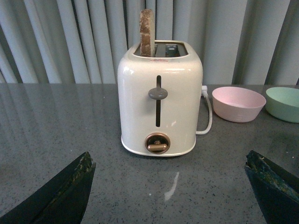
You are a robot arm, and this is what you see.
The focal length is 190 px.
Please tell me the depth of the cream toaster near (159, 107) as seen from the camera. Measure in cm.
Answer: It's about 25.6 centimeters away.
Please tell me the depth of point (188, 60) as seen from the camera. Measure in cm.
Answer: It's about 25.6 centimeters away.
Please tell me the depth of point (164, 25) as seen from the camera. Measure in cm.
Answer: It's about 52.7 centimeters away.
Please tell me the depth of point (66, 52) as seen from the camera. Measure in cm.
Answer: It's about 60.0 centimeters away.
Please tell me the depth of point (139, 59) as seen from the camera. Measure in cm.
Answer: It's about 25.4 centimeters away.
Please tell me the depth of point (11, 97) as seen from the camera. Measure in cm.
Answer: It's about 53.1 centimeters away.
